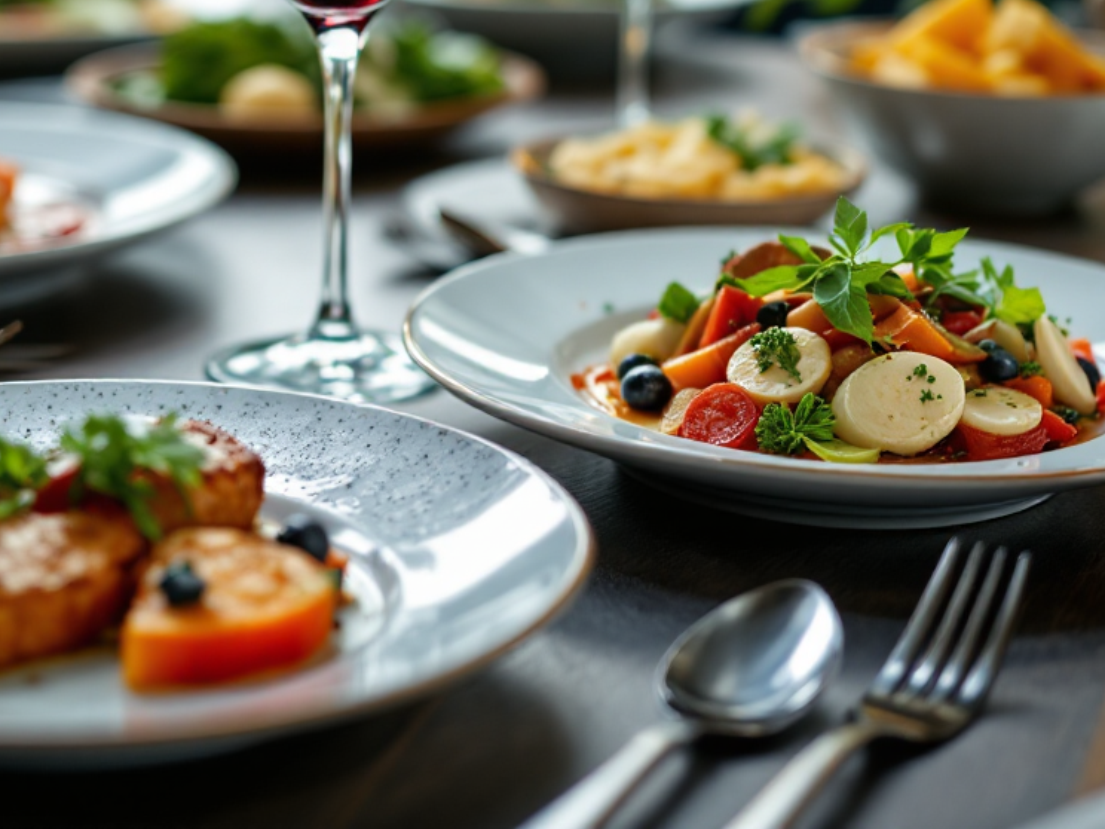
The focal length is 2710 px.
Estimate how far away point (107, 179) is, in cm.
109.2
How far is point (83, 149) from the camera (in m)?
1.11
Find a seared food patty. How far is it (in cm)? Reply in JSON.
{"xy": [34, 566], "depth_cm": 64.7}
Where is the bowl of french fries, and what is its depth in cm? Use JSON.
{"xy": [997, 95], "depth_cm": 106.7}
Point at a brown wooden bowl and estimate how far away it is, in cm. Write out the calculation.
Pixel: (294, 129)
Edges: (72, 94), (536, 97)
Size in pixels = sqrt((536 - 72)^2 + (97 - 94)^2) = 464 px
Real size: about 20.6 cm
Distance = focal length * real size / size in pixels = 2710 * 20.6 / 464 = 120.3 cm
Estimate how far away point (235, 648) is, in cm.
62.9
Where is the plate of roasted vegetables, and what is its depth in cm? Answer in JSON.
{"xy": [845, 366], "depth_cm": 77.2}
